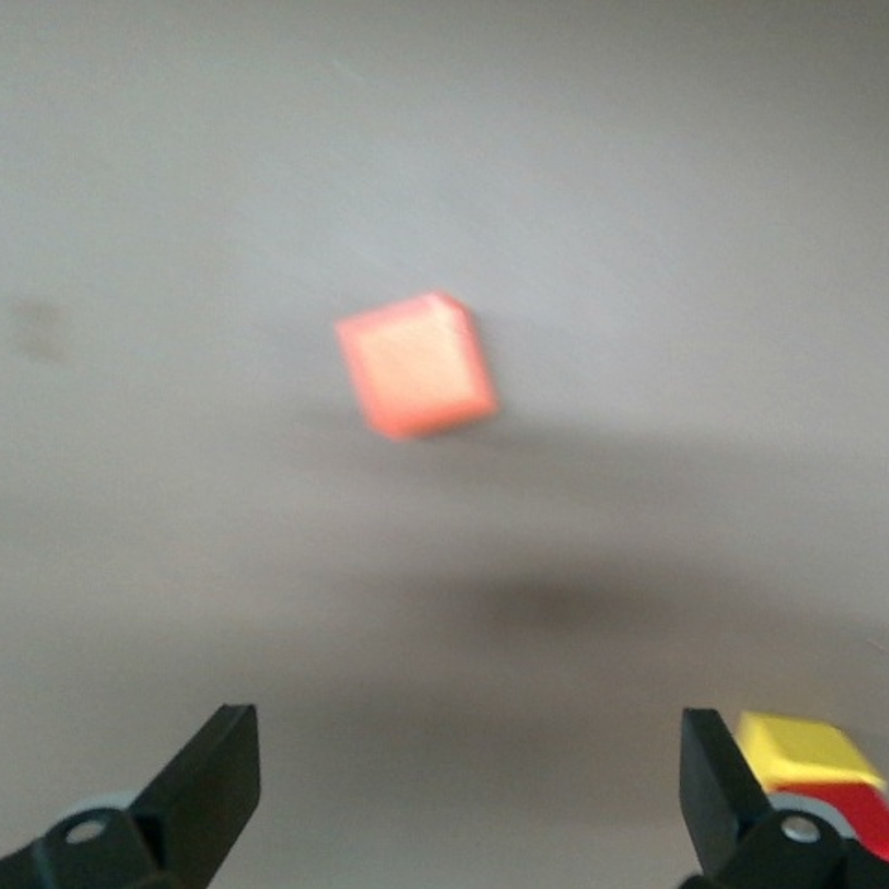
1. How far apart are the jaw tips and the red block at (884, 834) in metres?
0.238
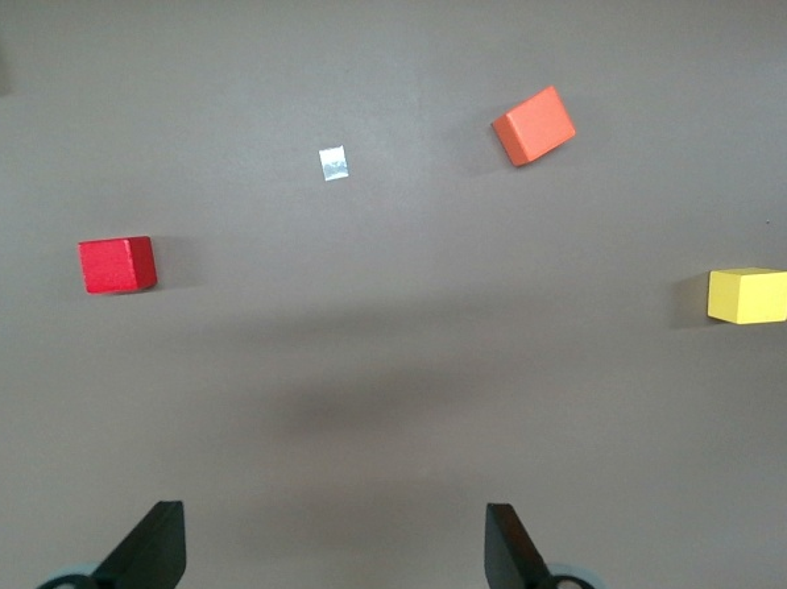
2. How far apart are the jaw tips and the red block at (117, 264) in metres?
0.405
